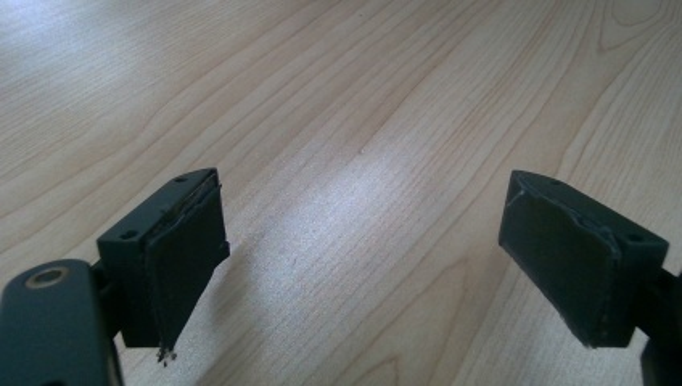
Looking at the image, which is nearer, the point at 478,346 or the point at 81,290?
the point at 81,290

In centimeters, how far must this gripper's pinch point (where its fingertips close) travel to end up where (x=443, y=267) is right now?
3.4

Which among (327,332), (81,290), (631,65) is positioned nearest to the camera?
(81,290)

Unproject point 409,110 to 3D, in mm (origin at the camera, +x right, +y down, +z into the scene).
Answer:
(29, -35, 149)

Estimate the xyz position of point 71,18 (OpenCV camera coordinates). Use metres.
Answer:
(-0.128, -0.083, 0.164)

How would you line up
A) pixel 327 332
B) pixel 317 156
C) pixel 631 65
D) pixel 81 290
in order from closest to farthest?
pixel 81 290
pixel 327 332
pixel 317 156
pixel 631 65

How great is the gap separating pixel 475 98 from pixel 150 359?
15.5 cm

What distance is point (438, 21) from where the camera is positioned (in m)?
0.179

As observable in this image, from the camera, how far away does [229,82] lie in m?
0.150

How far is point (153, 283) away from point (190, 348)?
1.77 inches

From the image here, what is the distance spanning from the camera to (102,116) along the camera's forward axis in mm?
138

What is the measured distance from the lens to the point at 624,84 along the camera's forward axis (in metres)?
0.164

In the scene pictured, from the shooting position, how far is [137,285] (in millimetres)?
66

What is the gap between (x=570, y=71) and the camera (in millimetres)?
166

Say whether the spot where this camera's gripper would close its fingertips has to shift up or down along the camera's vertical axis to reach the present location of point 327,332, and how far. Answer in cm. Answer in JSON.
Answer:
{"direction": "down", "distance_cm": 4.0}

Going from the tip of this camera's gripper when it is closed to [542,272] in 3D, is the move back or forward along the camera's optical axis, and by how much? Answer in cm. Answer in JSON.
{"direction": "back", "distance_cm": 2.6}

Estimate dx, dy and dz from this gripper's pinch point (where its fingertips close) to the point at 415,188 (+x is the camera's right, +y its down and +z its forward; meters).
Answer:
(0.018, -0.004, 0.019)

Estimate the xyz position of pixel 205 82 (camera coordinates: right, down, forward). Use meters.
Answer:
(-0.059, -0.048, 0.150)

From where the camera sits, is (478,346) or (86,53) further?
(86,53)

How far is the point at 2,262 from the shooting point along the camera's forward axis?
0.109m

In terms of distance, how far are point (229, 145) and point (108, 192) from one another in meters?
0.045

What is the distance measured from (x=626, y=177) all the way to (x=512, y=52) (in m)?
0.077

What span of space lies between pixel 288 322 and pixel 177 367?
0.033 meters

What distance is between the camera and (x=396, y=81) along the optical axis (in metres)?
0.157

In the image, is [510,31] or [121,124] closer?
[121,124]

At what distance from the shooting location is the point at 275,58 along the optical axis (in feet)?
0.522

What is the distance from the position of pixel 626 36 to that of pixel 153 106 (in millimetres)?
234
